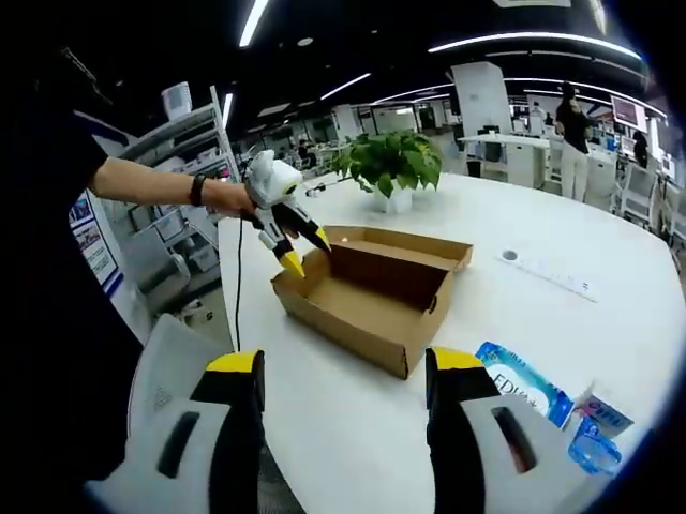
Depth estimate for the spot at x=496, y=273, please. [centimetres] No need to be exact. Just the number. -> 40
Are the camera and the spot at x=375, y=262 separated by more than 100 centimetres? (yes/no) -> No
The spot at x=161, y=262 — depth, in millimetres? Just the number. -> 1566
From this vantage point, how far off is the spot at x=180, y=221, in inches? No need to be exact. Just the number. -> 75
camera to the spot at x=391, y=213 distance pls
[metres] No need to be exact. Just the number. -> 0.79
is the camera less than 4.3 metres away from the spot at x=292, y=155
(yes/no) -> No
